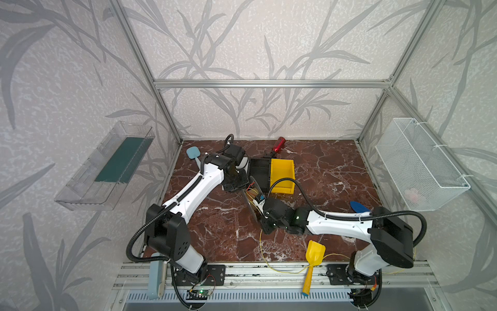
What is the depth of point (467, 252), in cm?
63.5
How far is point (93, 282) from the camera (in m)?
0.65
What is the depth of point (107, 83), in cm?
70.5
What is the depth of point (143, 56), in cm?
86.1
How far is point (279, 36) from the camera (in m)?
0.82
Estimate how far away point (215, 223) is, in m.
0.89
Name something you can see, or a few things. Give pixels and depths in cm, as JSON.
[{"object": "yellow plastic scoop", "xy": [315, 251], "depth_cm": 80.4}, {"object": "white wire basket", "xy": [427, 174], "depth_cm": 63.5}, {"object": "red handled screwdriver", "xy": [280, 143], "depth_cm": 116.8}, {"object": "pink item in basket", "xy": [412, 193], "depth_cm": 74.4}]
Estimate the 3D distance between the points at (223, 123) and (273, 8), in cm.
65.0
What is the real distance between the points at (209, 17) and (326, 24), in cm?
47.8
